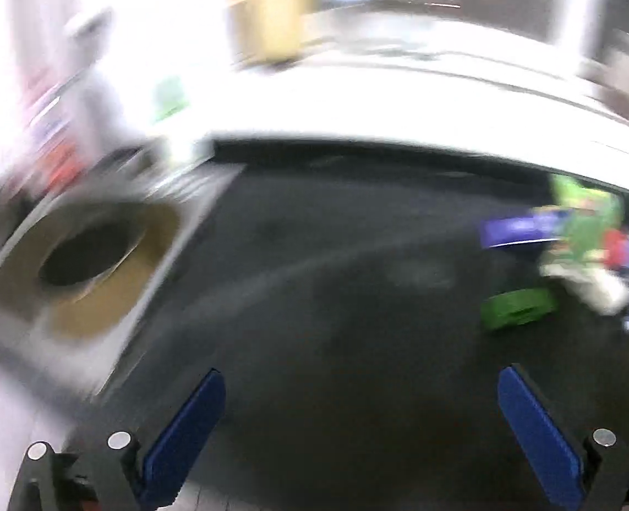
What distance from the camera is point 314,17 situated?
0.452 m

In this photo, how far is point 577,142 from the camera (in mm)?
420

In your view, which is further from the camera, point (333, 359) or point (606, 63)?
point (606, 63)

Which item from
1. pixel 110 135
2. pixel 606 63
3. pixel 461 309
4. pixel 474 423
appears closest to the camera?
pixel 474 423

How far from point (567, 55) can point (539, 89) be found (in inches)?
4.88

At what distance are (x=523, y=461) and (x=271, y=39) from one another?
1.954ft

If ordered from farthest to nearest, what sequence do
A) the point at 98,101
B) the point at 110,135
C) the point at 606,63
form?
the point at 110,135 > the point at 98,101 > the point at 606,63

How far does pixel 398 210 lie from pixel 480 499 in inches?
14.41

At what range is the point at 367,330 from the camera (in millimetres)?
319

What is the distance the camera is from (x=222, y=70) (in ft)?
1.616

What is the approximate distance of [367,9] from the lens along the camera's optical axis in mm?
437

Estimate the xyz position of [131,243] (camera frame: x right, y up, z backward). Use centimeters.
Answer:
(-30.5, 2.2, -50.1)

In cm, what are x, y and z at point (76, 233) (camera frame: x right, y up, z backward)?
(-47.9, 5.0, -55.2)

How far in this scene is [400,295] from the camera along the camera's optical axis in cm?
34.6

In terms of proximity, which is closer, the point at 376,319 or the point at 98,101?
the point at 376,319

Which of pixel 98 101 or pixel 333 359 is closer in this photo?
pixel 333 359

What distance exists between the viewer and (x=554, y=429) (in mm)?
61

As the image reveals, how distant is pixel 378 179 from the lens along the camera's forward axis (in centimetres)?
51.3

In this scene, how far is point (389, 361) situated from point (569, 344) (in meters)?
0.204

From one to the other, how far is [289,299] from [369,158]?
0.303 m

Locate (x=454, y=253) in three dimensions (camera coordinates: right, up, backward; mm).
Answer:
(170, 4, -386)

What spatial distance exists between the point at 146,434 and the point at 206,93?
58.3 centimetres

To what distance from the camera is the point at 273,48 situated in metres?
0.439
